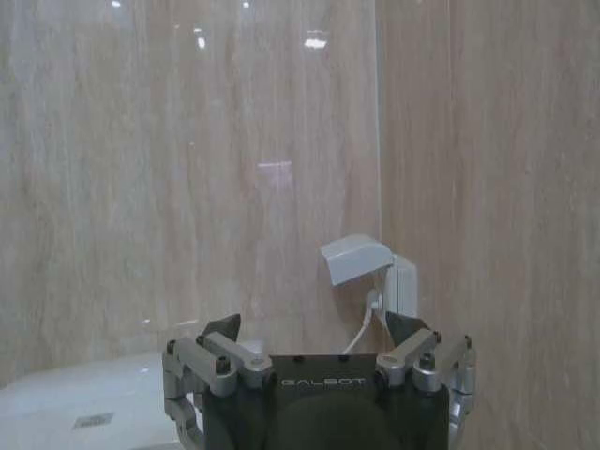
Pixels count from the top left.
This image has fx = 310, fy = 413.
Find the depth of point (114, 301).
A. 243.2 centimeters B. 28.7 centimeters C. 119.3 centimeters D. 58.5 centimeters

D. 58.5 centimeters

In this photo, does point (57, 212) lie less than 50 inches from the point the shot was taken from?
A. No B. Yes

B. Yes

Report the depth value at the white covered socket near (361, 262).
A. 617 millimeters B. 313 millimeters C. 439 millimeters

C. 439 millimeters

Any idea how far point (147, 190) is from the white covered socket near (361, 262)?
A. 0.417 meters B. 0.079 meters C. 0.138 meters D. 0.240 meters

A. 0.417 meters

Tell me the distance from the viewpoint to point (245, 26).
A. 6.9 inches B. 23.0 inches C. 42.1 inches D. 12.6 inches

B. 23.0 inches

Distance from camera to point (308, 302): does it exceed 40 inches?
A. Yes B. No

B. No

